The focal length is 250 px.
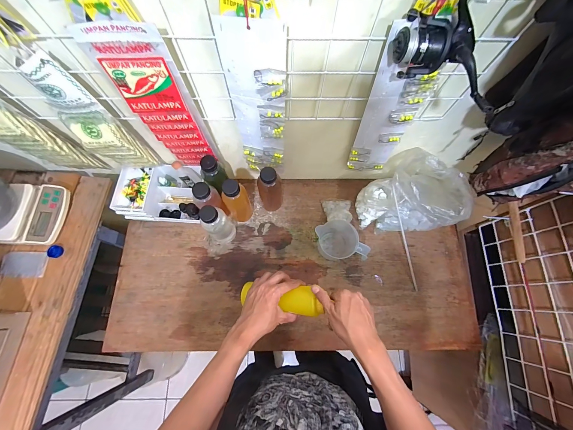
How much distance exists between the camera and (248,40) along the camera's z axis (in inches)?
13.54

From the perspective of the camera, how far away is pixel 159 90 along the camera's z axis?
1.368ft

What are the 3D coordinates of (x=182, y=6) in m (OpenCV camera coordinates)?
(-0.141, -0.281, 0.333)

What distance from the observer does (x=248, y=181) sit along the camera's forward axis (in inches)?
31.63

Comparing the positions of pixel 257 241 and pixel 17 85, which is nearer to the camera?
pixel 17 85

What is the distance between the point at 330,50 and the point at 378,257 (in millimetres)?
554

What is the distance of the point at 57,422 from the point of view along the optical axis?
626mm

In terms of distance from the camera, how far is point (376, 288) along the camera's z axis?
0.704m

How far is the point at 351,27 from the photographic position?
36.3 cm

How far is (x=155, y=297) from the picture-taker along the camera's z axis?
67.8 cm

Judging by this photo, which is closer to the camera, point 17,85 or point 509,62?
point 509,62

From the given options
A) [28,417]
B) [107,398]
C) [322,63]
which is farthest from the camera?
[107,398]

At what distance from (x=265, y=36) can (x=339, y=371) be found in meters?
0.645

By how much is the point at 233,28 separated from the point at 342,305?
1.516ft

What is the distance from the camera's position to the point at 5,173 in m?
0.681

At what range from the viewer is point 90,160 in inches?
25.70

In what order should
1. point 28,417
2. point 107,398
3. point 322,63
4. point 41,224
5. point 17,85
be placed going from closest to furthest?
1. point 322,63
2. point 17,85
3. point 28,417
4. point 41,224
5. point 107,398

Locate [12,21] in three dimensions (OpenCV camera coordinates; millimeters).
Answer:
(-369, -260, 332)

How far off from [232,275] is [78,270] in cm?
38.3

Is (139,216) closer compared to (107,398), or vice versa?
(139,216)

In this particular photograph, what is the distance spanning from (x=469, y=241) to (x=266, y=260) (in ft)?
2.211

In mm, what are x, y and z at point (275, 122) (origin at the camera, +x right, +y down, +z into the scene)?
(-21, -183, 490)

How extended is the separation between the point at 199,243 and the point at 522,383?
890mm
